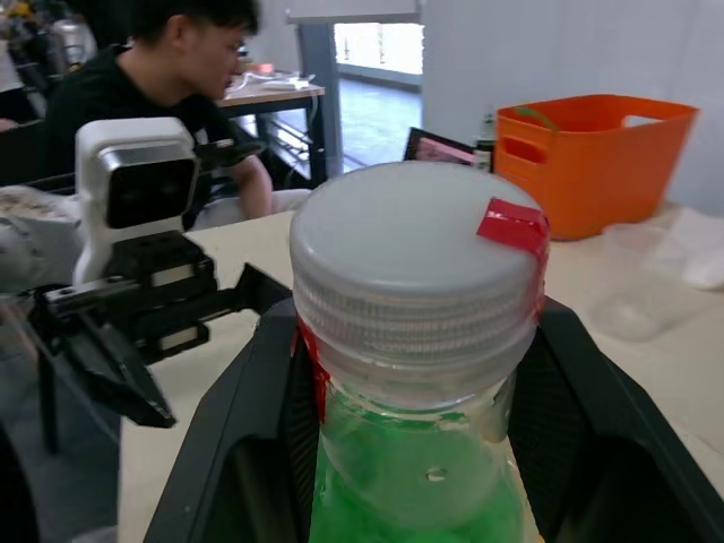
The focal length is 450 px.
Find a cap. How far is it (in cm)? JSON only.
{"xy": [413, 284], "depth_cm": 5.6}
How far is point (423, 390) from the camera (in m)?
0.063
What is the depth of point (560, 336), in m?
0.068
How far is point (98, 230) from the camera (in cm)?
20.8
